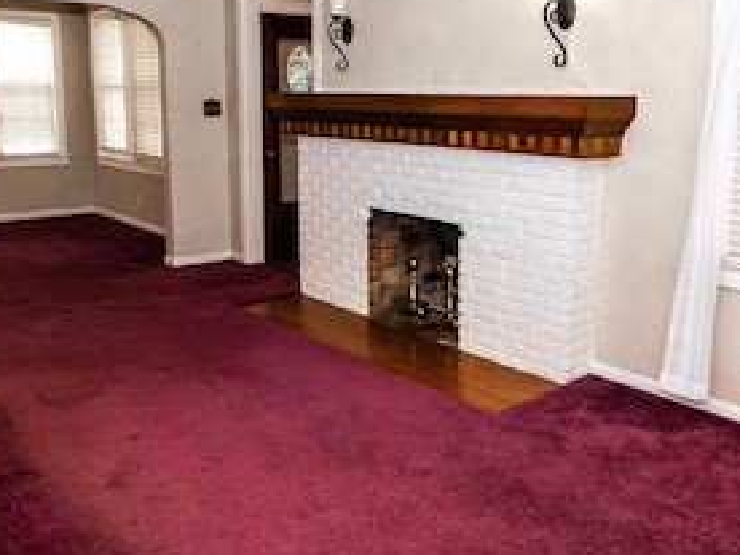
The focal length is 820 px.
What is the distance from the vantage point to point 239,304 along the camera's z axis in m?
5.39

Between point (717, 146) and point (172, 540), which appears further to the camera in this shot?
point (717, 146)

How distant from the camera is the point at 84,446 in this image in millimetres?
3315

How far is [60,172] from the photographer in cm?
891

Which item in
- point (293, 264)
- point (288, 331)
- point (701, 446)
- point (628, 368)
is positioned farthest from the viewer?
point (293, 264)

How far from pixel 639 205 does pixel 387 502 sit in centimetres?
182

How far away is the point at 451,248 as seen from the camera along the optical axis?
470cm

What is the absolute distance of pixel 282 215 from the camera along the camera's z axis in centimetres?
670

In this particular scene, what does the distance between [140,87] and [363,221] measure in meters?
4.19

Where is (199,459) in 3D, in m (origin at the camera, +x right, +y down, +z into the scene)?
(-0.64, 0.68, 3.17)

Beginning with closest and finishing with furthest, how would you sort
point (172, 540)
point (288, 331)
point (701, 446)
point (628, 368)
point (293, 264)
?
point (172, 540) < point (701, 446) < point (628, 368) < point (288, 331) < point (293, 264)

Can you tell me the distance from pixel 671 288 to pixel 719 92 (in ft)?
2.91

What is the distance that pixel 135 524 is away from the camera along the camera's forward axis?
2.74 m

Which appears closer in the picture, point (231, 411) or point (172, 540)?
point (172, 540)

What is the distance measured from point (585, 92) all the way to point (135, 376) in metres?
2.57

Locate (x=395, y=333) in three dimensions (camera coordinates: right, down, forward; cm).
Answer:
(15, 31, 473)

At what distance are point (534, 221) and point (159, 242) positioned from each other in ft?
15.0

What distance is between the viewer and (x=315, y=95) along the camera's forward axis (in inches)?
199

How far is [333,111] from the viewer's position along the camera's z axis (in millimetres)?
4920

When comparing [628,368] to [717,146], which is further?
[628,368]

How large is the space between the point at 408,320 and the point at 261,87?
255 cm

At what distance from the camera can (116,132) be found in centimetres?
865

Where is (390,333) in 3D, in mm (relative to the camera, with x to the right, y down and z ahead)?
(121, 314, 4723)
